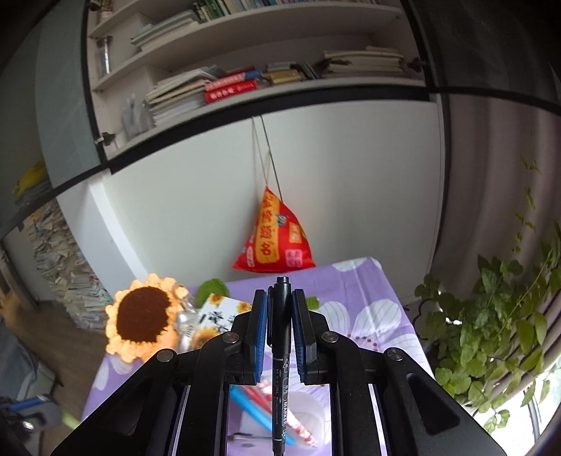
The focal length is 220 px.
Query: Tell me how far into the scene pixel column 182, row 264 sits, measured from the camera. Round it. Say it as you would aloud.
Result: Sixty-seven centimetres
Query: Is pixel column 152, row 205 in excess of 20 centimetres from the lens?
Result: Yes
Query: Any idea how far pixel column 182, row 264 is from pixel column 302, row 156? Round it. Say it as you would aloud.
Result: Fifty-one centimetres
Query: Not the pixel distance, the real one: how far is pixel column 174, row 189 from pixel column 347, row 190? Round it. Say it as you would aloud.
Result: Forty-eight centimetres
